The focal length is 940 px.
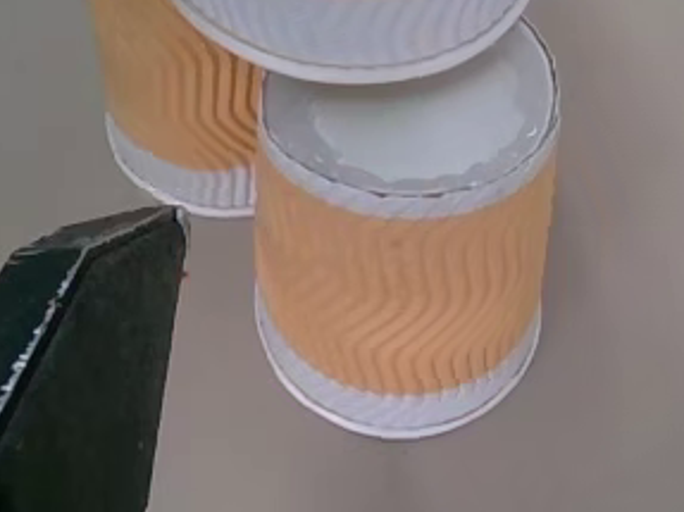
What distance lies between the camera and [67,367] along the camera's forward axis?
0.069 m

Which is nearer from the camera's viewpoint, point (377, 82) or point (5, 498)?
point (5, 498)

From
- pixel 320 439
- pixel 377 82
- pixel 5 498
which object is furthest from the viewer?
pixel 320 439

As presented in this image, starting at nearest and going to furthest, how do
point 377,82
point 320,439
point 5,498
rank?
point 5,498
point 377,82
point 320,439

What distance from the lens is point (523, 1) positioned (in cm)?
16.0

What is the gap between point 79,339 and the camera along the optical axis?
0.072 meters

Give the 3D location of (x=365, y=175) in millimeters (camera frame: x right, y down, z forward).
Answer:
(4, -14, 163)

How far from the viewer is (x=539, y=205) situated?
0.178 metres

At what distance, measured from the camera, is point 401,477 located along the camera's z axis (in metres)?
0.226

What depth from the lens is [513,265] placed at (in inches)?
7.16

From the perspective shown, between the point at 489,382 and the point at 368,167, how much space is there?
7.1cm

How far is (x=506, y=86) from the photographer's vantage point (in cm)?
16.9

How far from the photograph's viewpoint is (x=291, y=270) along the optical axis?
0.189m

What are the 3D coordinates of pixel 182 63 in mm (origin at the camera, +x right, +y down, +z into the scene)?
(-35, -43, 208)

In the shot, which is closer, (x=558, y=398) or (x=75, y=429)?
(x=75, y=429)

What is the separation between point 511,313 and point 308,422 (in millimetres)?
65

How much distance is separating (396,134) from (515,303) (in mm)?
50

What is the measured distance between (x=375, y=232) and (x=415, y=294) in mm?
18

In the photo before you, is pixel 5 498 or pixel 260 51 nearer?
pixel 5 498

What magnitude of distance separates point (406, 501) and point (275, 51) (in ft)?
0.388

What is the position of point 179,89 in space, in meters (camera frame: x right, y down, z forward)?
(-0.037, -0.038, 0.215)

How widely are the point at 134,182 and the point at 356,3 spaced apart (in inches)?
4.95

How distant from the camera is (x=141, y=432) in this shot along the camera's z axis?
87 millimetres
